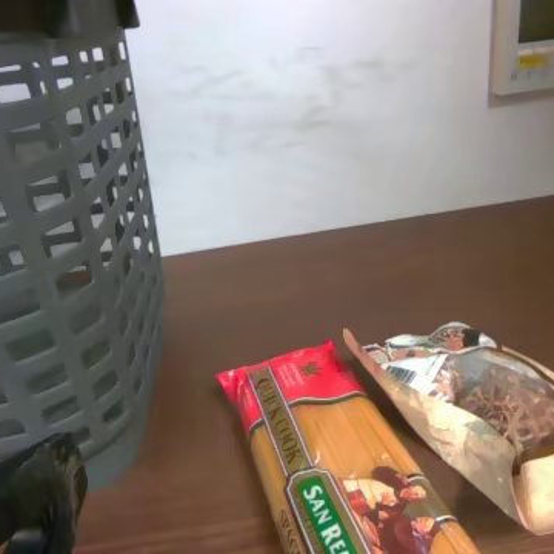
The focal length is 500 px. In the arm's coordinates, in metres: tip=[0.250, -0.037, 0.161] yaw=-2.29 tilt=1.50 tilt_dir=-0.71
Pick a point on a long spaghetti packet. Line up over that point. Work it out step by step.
Long spaghetti packet: at (336, 460)
Going straight down, the gripper lands: below the picture
Error right in the picture ≈ -0.012 m
Error up in the picture ≈ 0.126 m
Picture right, in the arm's axes = (cos(yaw), sin(yaw)) = (cos(-2.29), sin(-2.29)) = (-0.659, -0.752)
Picture up, in the arm's axes = (-sin(yaw), cos(yaw)) = (0.752, -0.659)
Move = error right × picture right + error up × picture up = -0.012 × (-0.659, -0.752) + 0.126 × (0.752, -0.659) = (0.103, -0.074) m
Target = tip + move = (0.250, -0.037) + (0.103, -0.074) = (0.353, -0.111) m
Length of the move = √(0.103² + (-0.074)²) = 0.127 m
Lined up before moving (within 0.02 m)? 0.127 ≥ 0.02, so no
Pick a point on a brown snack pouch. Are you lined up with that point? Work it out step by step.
Brown snack pouch: at (505, 408)
Going straight down, the gripper lands: below the picture
Error right in the picture ≈ 0.087 m
Error up in the picture ≈ 0.154 m
Picture right, in the arm's axes = (cos(yaw), sin(yaw)) = (cos(-2.29), sin(-2.29)) = (-0.659, -0.752)
Picture up, in the arm's axes = (-sin(yaw), cos(yaw)) = (0.752, -0.659)
Move = error right × picture right + error up × picture up = 0.087 × (-0.659, -0.752) + 0.154 × (0.752, -0.659) = (0.058, -0.167) m
Target = tip + move = (0.250, -0.037) + (0.058, -0.167) = (0.308, -0.204) m
Length of the move = √(0.058² + (-0.167)²) = 0.177 m
Lined up (within 0.02 m)? 0.177 ≥ 0.02, so no
